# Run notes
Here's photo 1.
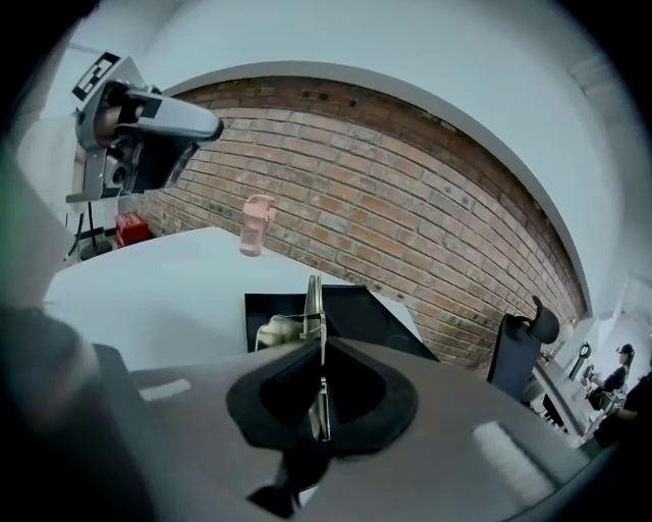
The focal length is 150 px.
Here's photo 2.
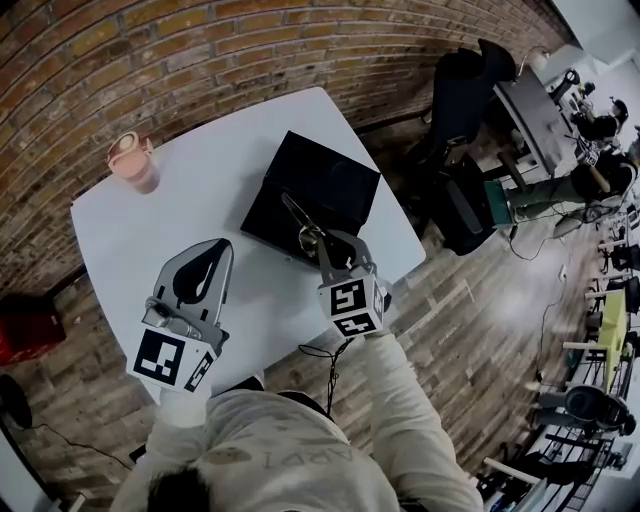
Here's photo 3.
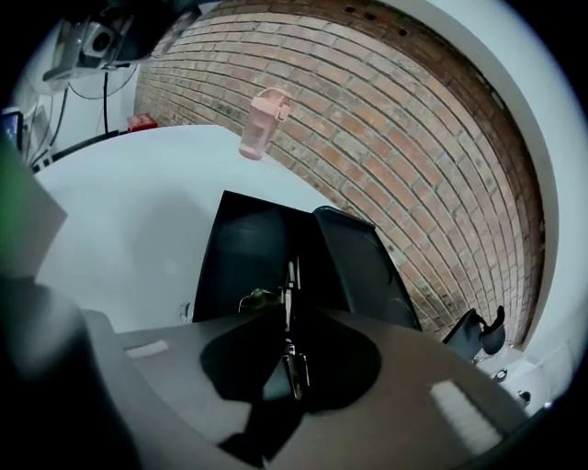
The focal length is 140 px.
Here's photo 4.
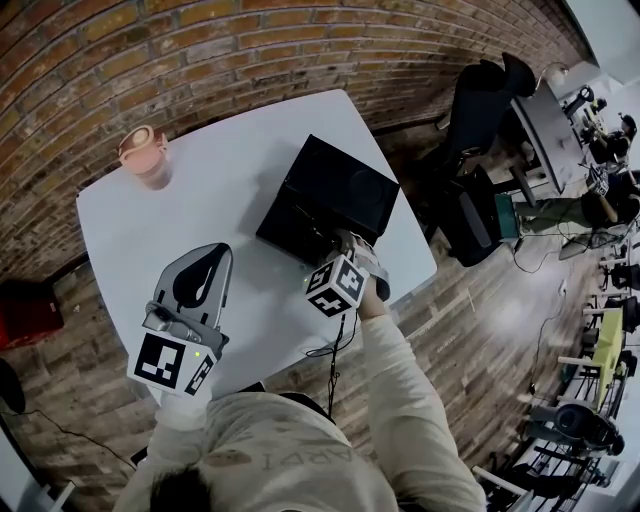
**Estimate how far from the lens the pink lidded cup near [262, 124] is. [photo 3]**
Approx. 0.278 meters.

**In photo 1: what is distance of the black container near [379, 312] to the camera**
Approx. 0.288 meters.

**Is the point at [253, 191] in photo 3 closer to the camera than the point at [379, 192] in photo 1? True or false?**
True.

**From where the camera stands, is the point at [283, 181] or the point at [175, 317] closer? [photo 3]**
The point at [175, 317].

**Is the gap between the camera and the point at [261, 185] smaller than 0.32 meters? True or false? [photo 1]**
False.

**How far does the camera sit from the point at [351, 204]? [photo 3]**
Approx. 0.495 meters.

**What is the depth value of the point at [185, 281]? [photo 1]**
Approx. 0.262 meters.

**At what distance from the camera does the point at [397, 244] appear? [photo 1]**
Approx. 0.563 meters.

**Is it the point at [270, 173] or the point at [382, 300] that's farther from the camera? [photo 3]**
The point at [270, 173].

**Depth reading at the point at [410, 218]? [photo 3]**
Approx. 0.419 meters.

